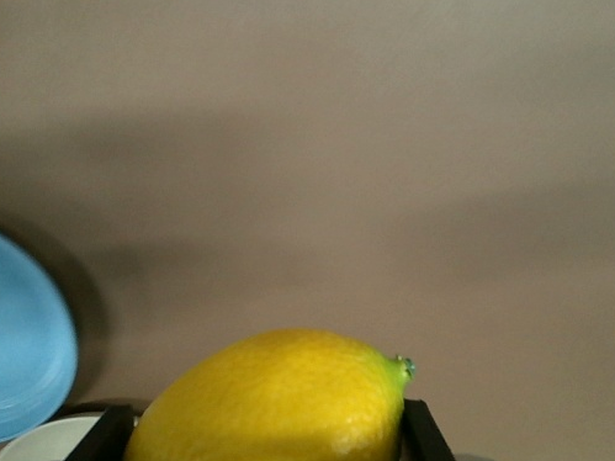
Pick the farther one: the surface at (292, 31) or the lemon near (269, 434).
the surface at (292, 31)

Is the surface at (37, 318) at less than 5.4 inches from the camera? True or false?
false

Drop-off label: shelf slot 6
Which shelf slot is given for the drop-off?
The drop-off is shelf slot 6.

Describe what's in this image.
A lemon is held between dark gripper fingers over a plain brownish surface, with part of a blue round dish and a whitish round item at the left edge.

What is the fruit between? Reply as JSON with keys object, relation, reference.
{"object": "lemon", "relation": "between", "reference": "gripper fingers"}

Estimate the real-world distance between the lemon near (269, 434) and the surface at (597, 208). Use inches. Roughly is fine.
12 inches

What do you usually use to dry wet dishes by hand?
A tea towel

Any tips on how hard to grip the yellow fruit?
Firm but gentle, don't crush it

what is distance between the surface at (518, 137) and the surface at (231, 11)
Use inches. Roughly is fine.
8 inches

